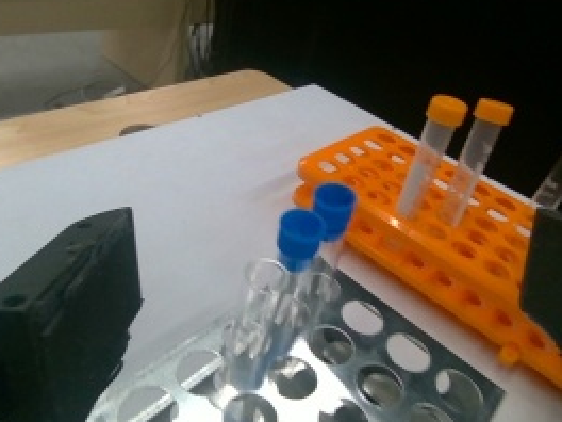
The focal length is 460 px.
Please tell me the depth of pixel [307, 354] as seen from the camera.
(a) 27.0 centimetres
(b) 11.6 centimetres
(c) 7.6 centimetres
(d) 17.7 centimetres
(d) 17.7 centimetres
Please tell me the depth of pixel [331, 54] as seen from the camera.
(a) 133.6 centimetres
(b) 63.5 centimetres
(a) 133.6 centimetres
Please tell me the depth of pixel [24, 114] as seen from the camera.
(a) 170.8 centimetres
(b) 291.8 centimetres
(a) 170.8 centimetres
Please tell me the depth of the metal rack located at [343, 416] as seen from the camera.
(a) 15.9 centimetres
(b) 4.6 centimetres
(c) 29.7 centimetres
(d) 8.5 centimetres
(a) 15.9 centimetres
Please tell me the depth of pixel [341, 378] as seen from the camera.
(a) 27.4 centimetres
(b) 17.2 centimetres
(b) 17.2 centimetres
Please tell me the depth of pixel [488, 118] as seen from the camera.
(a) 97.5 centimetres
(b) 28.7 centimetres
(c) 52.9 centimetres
(b) 28.7 centimetres
